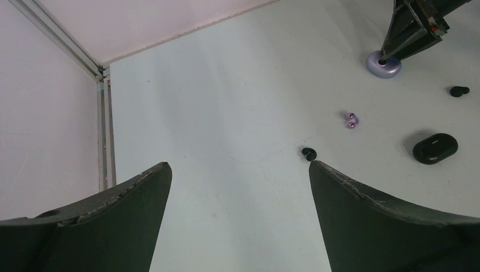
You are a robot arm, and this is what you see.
Query: right or left: where does the black case @ (435,148) have to go to get to the black earbud @ (308,153)?
Result: left
Query: Locate the lilac earbud @ (351,120) first; is the black case @ (435,148) on its left or right side in the image?
Result: right
Query: Would advancing the gripper 8.4cm along its pointing direction carry the fingertips beyond the point level with the black earbud @ (308,153)? True or false?
Result: false
